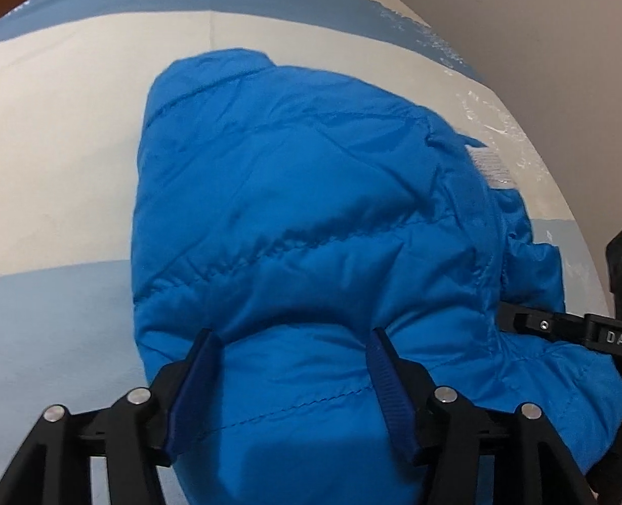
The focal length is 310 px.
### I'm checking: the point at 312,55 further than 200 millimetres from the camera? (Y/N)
Y.

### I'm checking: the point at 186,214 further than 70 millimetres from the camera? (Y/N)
Y.

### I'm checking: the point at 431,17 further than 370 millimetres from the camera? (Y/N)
Y.

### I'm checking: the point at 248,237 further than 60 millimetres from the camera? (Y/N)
Y.

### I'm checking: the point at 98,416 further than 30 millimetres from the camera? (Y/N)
Y.

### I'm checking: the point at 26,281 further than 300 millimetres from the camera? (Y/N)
N.

